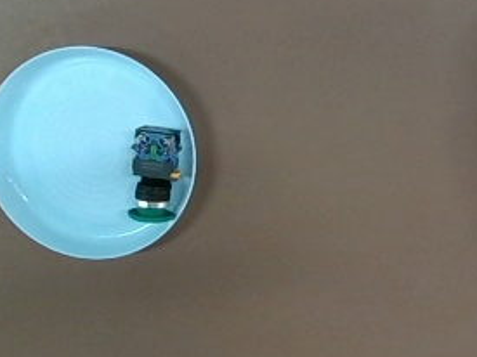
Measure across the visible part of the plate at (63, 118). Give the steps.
Real span ~ 18.2 cm
Opposite edges: (88, 47), (88, 257)
Span in pixels = 257 - 47 = 210 px
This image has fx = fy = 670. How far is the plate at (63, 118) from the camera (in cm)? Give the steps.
Distance from the camera = focal length * real span / span in pixels = 670 * 18.2 / 210 = 58.1 cm
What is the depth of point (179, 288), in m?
0.608
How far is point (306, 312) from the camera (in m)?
0.607
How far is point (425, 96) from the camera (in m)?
0.565
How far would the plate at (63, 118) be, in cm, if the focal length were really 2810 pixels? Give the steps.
Distance from the camera = focal length * real span / span in pixels = 2810 * 18.2 / 210 = 243.5 cm
